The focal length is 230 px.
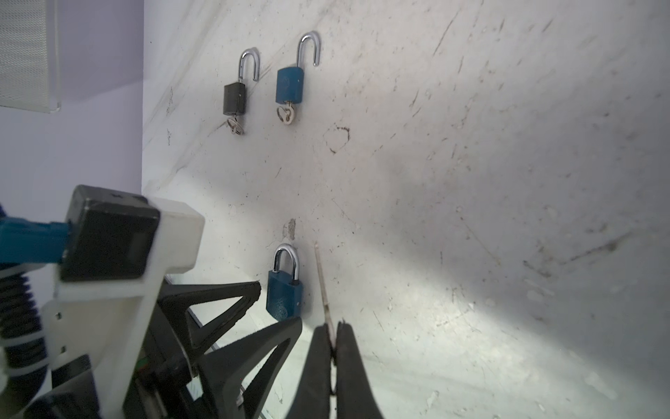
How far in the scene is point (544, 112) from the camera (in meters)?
0.10

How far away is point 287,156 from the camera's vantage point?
0.693 feet

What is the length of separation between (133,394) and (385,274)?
14.4 centimetres

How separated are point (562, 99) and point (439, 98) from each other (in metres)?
0.05

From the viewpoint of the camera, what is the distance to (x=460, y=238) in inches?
4.94

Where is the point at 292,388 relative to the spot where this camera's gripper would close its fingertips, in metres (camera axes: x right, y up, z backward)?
(-0.034, -0.109, -0.121)

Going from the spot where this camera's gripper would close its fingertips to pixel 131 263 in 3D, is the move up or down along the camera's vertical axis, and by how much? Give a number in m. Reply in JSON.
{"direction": "up", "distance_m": 0.027}

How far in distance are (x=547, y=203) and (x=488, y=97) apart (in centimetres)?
5.3

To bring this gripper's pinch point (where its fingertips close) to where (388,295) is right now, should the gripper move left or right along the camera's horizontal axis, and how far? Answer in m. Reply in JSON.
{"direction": "right", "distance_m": 0.039}

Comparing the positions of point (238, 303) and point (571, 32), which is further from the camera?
point (238, 303)

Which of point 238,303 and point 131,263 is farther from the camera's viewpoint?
point 238,303

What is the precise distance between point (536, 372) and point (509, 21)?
152 millimetres

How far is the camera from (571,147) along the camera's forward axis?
98 millimetres

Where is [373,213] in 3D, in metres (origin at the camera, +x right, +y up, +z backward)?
(0.028, -0.007, -0.158)

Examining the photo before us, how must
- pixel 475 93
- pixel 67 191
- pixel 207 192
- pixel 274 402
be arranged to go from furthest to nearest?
pixel 67 191 > pixel 207 192 > pixel 274 402 > pixel 475 93

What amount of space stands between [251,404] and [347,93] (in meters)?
0.21

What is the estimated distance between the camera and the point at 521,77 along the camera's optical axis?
108 mm

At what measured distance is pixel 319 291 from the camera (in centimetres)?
19.2

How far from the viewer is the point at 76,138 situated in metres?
0.47

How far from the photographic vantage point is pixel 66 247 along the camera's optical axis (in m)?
0.08

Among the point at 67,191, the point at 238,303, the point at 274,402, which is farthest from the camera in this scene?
the point at 67,191

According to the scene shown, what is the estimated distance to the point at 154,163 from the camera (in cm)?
46.4

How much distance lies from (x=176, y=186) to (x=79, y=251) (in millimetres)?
349

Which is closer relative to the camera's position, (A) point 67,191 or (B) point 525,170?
(B) point 525,170

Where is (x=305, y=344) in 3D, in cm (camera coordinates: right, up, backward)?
(-2.2, -11.5, -20.4)

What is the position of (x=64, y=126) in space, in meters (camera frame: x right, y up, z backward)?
(-0.522, 0.140, -0.459)

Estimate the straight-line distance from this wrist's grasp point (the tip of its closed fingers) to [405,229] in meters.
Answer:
0.08
